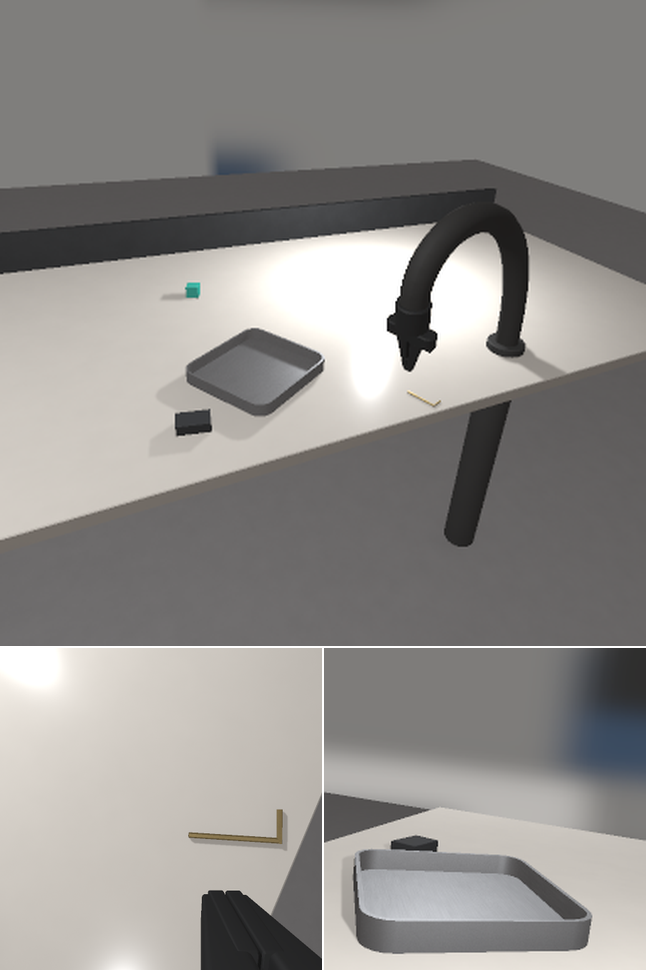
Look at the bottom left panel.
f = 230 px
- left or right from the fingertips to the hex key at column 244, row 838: right
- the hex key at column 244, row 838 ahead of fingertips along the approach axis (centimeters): 7.3
